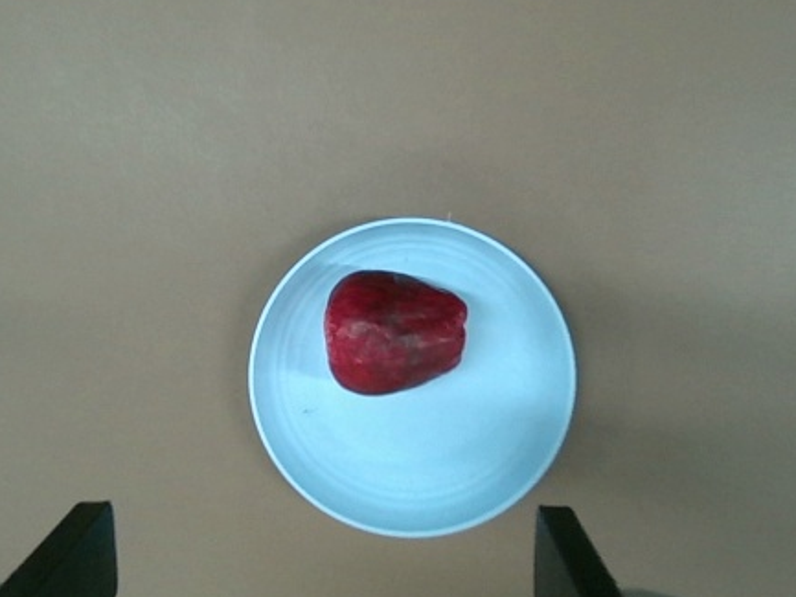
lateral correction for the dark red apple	right
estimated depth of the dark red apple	361mm
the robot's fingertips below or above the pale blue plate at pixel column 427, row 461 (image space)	below
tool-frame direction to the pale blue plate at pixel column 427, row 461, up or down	down
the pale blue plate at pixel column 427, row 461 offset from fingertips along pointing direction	285mm
